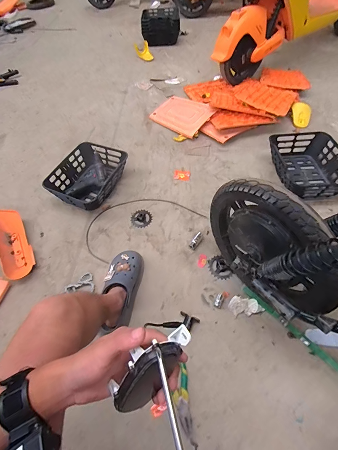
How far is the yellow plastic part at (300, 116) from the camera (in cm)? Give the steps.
Edges: (300, 101), (300, 129)
Physical size ≈ 14.6 cm
Size in pixels = 129 − 101 = 28 px
Focal length ≈ 250 px
Distance = focal length × physical size ÷ size in pixels = 250 × 14.6 ÷ 28 = 130.4 cm
